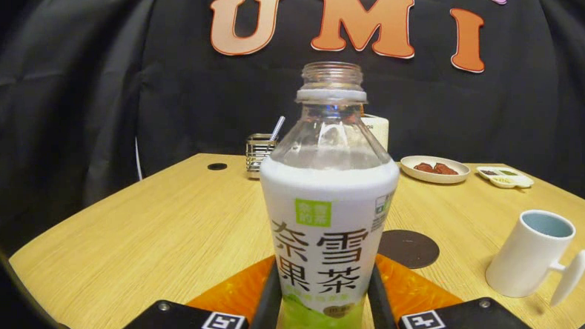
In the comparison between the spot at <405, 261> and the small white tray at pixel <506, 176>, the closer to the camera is the spot at <405, 261>.
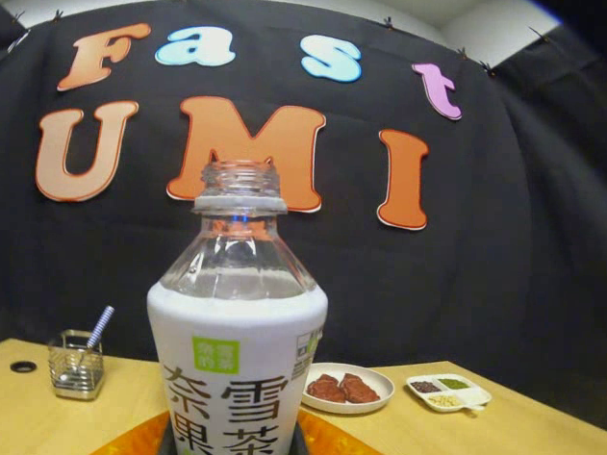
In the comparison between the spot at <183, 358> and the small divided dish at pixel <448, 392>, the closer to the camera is the spot at <183, 358>.
